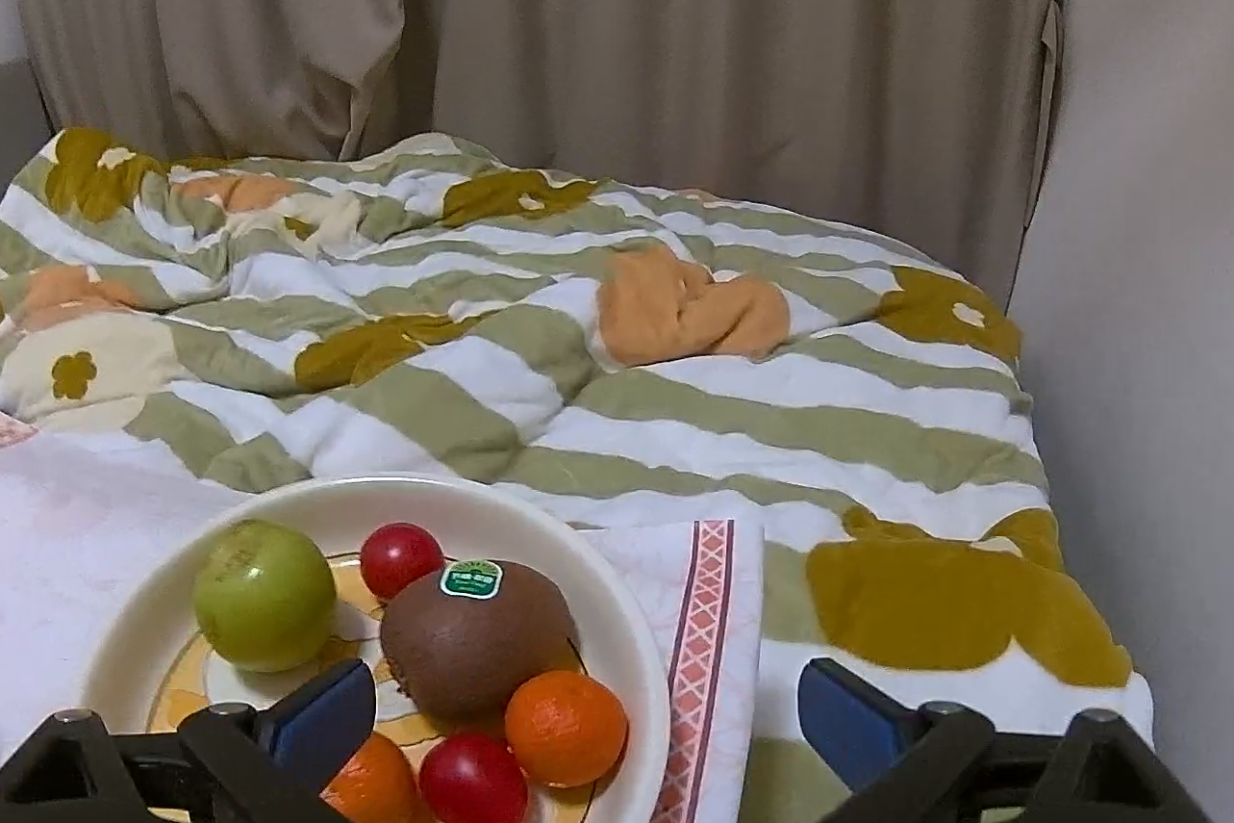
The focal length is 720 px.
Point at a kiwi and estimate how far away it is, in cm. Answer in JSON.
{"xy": [462, 654], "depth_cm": 21.1}
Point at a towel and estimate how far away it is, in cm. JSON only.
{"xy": [50, 527], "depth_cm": 29.6}
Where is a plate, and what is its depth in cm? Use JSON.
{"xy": [151, 671], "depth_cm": 22.8}
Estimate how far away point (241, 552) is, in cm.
22.2
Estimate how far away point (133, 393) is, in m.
0.69
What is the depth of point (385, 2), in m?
0.98
